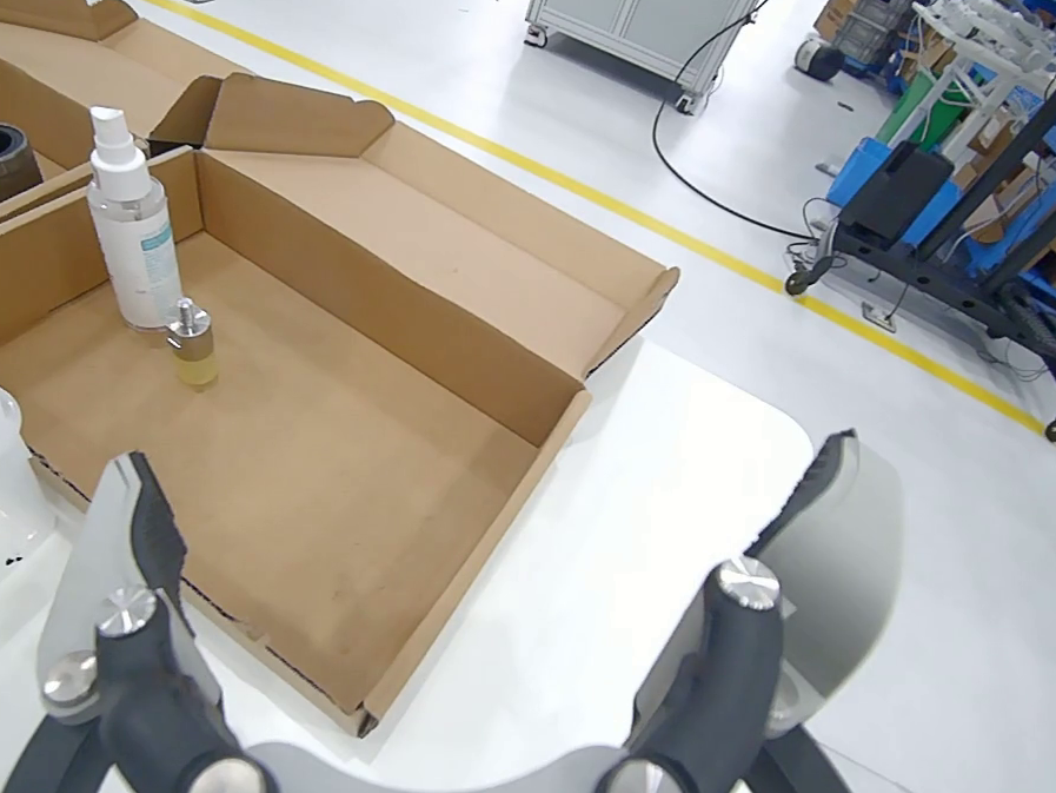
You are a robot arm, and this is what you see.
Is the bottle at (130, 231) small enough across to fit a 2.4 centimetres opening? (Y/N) N
